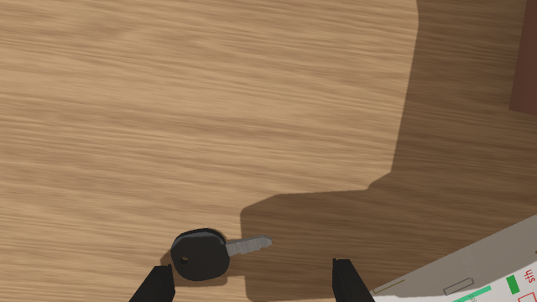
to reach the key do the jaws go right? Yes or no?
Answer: no
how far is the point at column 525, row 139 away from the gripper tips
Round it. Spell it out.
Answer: five inches
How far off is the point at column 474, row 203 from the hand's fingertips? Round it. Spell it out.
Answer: four inches
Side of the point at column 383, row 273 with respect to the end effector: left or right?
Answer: right
